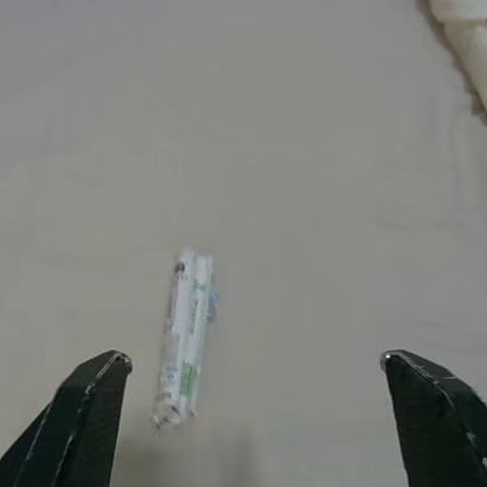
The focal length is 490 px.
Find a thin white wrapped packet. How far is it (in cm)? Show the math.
Pixel: (184, 336)
Endpoints: (163, 336), (205, 343)
Apparent size = sqrt((205 - 163)^2 + (343 - 336)^2) = 43 px
True size ≈ 3.2 cm
Distance = focal length * true size / apparent size = 490 * 3.2 / 43 = 36.5 cm
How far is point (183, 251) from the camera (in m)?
0.414
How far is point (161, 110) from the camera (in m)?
0.513
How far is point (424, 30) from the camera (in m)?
0.612
